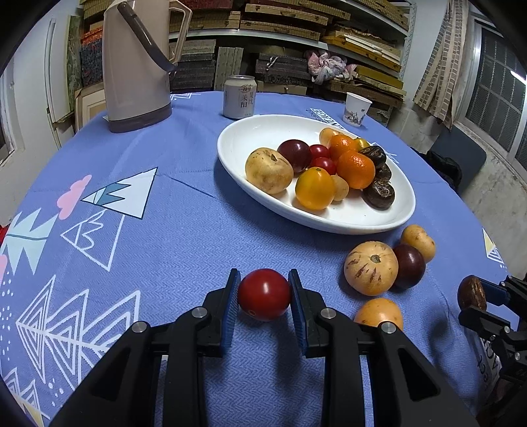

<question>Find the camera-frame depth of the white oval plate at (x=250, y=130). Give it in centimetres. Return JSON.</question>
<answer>{"estimate_cm": 27.1}</answer>
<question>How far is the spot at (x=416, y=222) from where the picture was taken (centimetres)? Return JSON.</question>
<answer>{"estimate_cm": 22.0}</answer>
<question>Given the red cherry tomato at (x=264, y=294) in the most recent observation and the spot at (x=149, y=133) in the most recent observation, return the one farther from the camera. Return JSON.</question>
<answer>{"estimate": "spot at (x=149, y=133) in the most recent observation"}</answer>
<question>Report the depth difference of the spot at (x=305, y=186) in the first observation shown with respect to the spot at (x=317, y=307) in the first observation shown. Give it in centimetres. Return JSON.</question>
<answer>{"estimate_cm": 8.9}</answer>
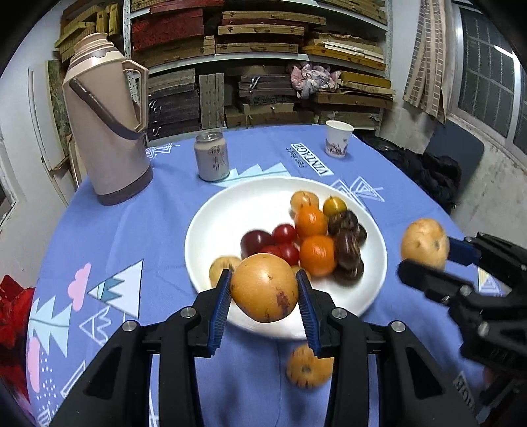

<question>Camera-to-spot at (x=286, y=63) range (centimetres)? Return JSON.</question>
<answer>{"estimate_cm": 110.5}</answer>
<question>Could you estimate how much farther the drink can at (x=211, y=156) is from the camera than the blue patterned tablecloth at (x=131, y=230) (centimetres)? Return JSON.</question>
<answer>{"estimate_cm": 5.6}</answer>
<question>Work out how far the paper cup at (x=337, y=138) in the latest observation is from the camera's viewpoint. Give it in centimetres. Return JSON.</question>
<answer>{"estimate_cm": 44.0}</answer>
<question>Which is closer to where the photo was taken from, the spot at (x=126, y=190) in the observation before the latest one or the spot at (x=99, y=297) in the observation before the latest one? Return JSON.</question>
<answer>{"estimate": "spot at (x=99, y=297) in the observation before the latest one"}</answer>
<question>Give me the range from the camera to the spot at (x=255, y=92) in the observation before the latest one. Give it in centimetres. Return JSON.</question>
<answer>{"estimate_cm": 34.1}</answer>
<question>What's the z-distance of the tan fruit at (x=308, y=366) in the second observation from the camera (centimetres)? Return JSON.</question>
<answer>{"estimate_cm": 14.2}</answer>
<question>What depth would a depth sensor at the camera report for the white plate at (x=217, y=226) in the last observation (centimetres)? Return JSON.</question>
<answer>{"estimate_cm": 28.3}</answer>
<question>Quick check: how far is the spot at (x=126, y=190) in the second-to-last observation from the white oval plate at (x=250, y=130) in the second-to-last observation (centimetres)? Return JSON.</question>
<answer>{"estimate_cm": 18.6}</answer>
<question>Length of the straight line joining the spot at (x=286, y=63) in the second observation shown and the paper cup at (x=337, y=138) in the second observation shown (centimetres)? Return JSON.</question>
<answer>{"estimate_cm": 115.5}</answer>
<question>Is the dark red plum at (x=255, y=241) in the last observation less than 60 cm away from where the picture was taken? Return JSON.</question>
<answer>{"estimate": true}</answer>
